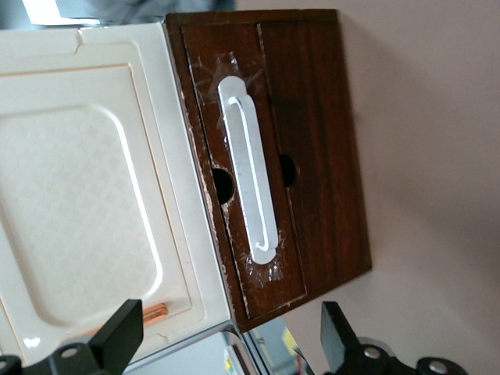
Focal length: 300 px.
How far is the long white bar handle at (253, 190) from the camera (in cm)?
33.8
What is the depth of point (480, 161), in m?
0.269
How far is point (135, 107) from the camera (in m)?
0.299
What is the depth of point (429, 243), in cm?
34.2
